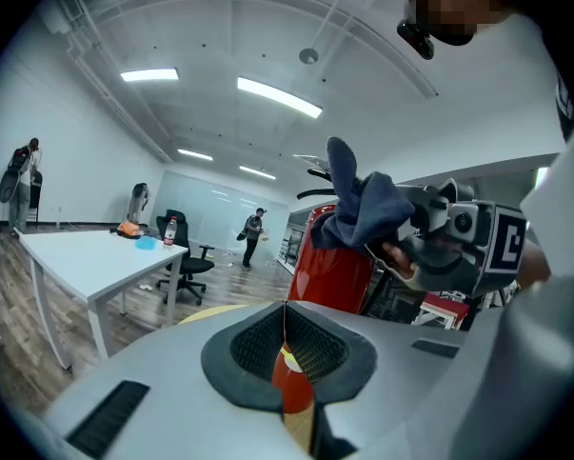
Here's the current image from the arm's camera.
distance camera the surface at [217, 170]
approximately 5.17 m
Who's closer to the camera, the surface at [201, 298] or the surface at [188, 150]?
the surface at [201, 298]
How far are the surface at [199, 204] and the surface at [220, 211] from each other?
approximately 0.88 m
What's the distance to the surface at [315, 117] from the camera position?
approximately 1.82 m
